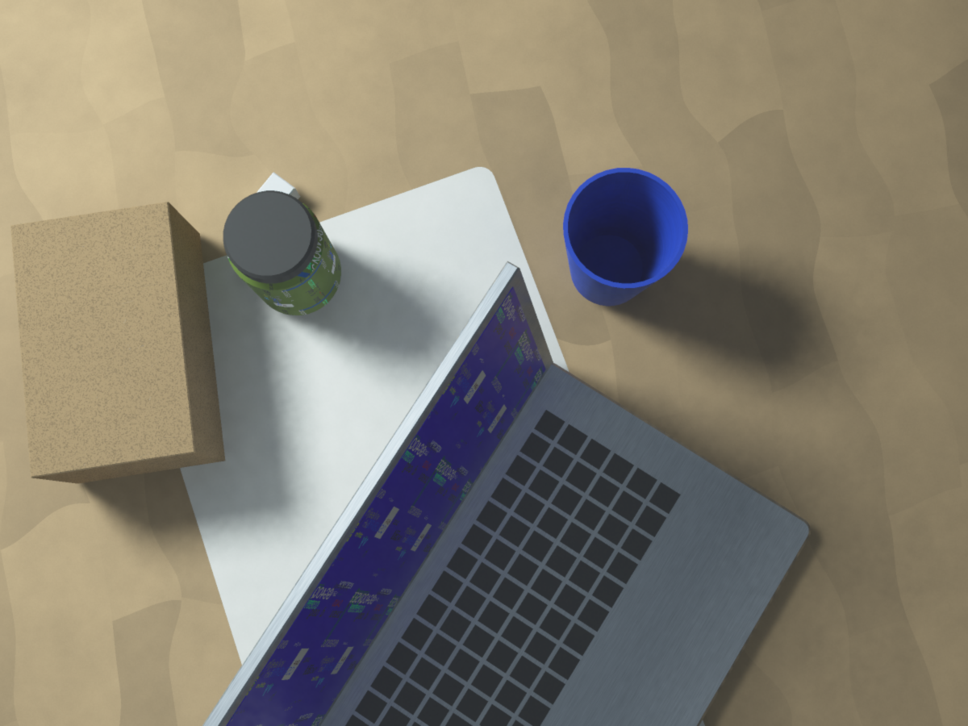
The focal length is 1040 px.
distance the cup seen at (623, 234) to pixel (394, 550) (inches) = 11.4
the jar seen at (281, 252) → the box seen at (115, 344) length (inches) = 5.1
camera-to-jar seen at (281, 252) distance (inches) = 26.1
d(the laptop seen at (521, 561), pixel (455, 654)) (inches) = 3.0
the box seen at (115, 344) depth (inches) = 26.9
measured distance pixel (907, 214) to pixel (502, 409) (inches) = 13.6
